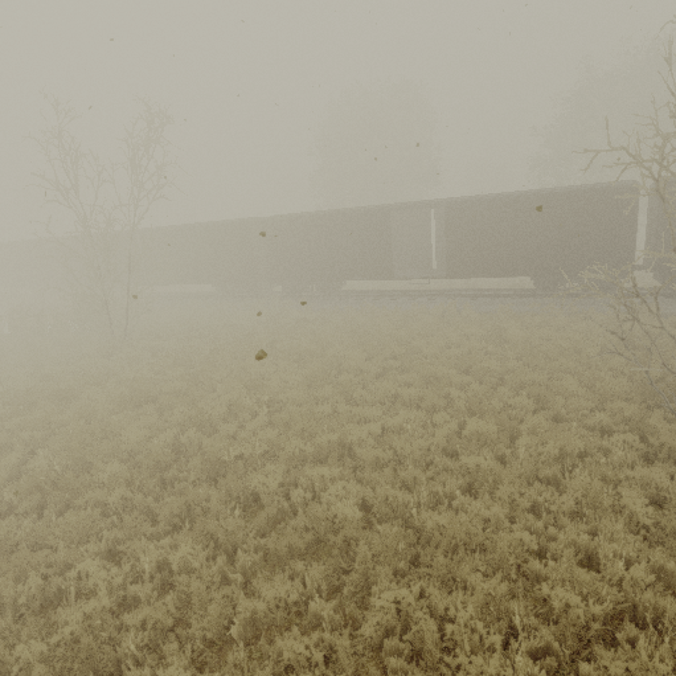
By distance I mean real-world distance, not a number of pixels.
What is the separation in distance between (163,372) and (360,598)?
36.2 ft

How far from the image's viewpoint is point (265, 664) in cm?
473

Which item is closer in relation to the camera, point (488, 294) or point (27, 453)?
point (27, 453)

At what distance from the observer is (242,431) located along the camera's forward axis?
9461mm

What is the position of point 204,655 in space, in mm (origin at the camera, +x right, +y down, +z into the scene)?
(-1452, 3483, 4820)

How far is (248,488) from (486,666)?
15.7 feet

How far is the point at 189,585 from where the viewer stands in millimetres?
5741

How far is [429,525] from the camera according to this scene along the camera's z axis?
5.84m

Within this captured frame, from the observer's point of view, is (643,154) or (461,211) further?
(643,154)

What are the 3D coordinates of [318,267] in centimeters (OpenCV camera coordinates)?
(-105, -399, 2385)

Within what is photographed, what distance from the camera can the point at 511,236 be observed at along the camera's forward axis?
19.0 meters

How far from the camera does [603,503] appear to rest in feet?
20.1

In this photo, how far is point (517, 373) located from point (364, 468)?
5.47 metres

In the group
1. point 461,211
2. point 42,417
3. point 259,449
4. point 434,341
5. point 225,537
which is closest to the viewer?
point 225,537

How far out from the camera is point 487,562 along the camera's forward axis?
210 inches

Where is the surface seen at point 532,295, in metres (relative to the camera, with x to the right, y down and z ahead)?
(9.46, -2.07, 20.01)

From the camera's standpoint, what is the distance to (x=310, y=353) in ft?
48.3

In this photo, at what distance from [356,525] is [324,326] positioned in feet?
44.6

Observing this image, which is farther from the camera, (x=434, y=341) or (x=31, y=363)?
(x=31, y=363)

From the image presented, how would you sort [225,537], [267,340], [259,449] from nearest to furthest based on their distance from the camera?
[225,537] < [259,449] < [267,340]
